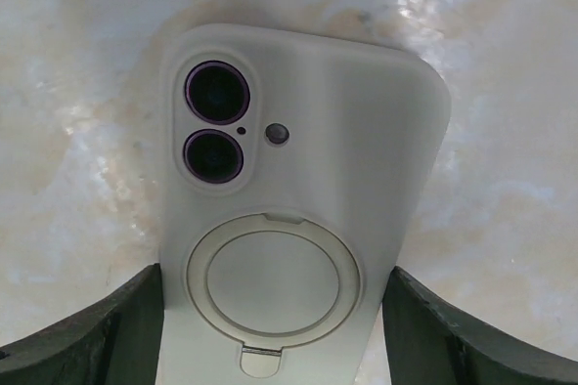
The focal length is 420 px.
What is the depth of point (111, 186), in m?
0.136
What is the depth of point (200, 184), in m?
0.129
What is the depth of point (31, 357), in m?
0.071
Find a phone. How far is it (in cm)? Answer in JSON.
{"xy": [307, 115], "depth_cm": 11.7}
